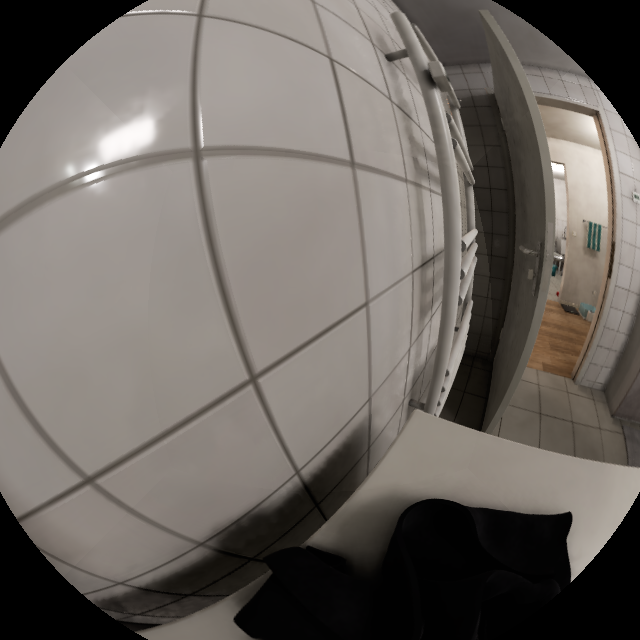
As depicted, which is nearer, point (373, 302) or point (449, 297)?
point (373, 302)

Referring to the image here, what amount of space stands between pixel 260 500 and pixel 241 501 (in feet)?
0.09

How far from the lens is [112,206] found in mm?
60

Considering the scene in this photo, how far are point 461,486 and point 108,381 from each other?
0.937 ft

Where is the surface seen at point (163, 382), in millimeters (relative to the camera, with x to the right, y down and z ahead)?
(-89, 36, 99)

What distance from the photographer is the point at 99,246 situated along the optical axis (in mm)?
61

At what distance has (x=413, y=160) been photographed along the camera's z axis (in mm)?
287

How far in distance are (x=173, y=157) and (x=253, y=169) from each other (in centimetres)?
5.2

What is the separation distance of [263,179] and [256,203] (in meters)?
0.02

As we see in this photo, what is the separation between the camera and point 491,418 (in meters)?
0.76

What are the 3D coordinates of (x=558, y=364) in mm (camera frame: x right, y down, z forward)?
(2050, 382, 1039)

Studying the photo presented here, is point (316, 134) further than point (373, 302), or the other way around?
point (373, 302)

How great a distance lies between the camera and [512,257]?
39.35 inches

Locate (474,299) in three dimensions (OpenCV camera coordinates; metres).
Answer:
(1.128, -0.150, 1.318)

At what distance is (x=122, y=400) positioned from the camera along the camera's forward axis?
8.0 cm

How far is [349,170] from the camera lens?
6.94 inches

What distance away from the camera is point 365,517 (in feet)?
0.45

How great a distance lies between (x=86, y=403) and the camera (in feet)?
0.20

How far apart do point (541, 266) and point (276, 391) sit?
2.749 ft

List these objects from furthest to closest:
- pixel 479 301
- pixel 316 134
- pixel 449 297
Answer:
pixel 479 301
pixel 449 297
pixel 316 134

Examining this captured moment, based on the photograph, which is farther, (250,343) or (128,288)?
(250,343)

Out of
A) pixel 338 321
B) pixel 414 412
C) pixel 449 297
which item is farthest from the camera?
pixel 449 297

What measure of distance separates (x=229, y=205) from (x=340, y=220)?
0.344 feet
